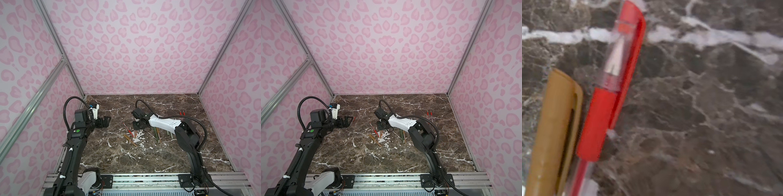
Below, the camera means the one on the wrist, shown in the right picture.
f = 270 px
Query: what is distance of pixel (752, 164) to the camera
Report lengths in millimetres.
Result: About 136 millimetres from the camera.
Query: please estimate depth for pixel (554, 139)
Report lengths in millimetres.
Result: About 112 millimetres from the camera.
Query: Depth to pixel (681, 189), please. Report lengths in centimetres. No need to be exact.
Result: Estimated at 13 centimetres.
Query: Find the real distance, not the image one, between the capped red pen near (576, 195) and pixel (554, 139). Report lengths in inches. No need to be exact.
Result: I'd say 1 inch.
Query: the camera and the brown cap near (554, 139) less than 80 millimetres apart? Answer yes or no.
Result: No
